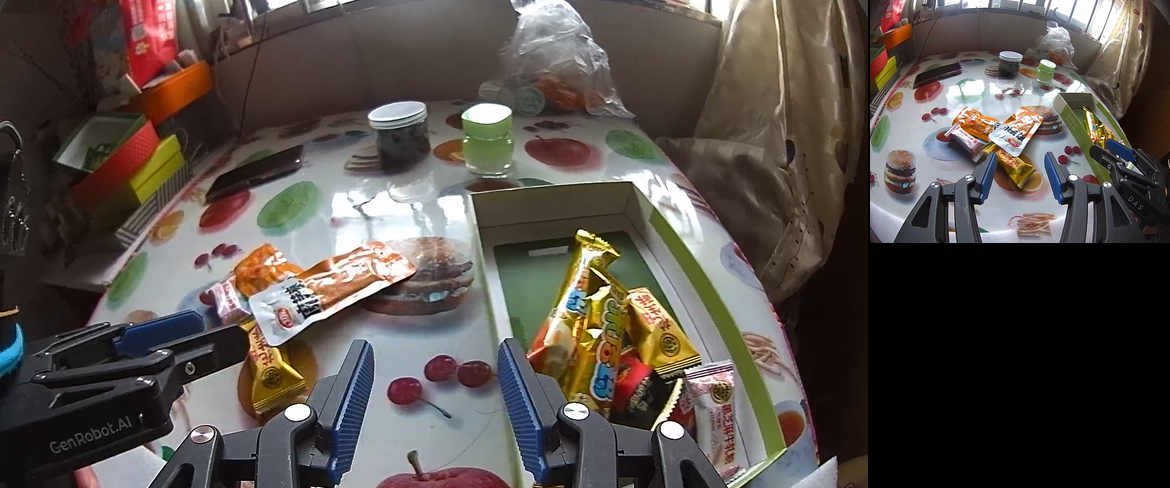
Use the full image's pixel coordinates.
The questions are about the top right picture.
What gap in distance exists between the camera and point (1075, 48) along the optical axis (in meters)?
0.58

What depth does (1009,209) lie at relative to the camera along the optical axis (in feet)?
0.44

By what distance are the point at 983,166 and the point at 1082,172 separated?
0.612ft

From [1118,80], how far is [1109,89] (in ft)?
0.29

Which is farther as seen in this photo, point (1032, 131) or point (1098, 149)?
point (1032, 131)

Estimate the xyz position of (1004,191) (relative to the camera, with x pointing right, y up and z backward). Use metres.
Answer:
(-0.022, -0.100, -0.150)

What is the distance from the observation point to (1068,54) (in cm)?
42.5

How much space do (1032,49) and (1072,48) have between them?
18.1cm

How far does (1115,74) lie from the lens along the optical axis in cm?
52.7

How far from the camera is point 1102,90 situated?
0.59 m

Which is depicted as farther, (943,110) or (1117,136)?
(1117,136)

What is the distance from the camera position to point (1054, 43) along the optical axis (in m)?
0.42

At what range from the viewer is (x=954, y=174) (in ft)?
0.48

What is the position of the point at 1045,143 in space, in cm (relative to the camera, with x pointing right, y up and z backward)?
(4.7, -4.0, -21.7)

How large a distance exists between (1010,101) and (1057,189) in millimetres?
225

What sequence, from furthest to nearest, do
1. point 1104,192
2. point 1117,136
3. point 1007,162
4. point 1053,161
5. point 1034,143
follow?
point 1117,136
point 1034,143
point 1007,162
point 1053,161
point 1104,192

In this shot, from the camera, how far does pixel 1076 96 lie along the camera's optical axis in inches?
11.95
